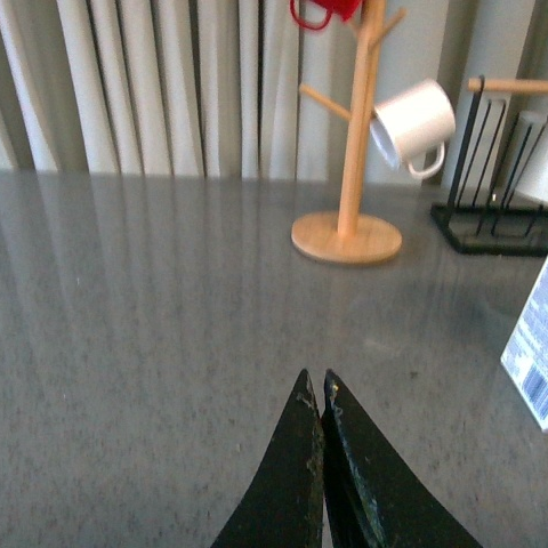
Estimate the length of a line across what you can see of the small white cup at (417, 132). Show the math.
Physical size ≈ 8.0 cm
Endpoints: (381, 151), (453, 115)
Size in the image = sqrt((453 - 381)^2 + (151 - 115)^2) = 80 px
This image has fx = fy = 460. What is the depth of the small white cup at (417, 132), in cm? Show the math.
Depth = focal length * physical size / size in the image = 460 * 8.0 / 80 = 46.0 cm
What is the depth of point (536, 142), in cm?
46.6
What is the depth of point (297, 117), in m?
0.68
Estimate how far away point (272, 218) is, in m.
0.60
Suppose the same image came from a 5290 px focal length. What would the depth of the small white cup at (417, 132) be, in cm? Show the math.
Depth = focal length * physical size / size in the image = 5290 * 8.0 / 80 = 529.0 cm
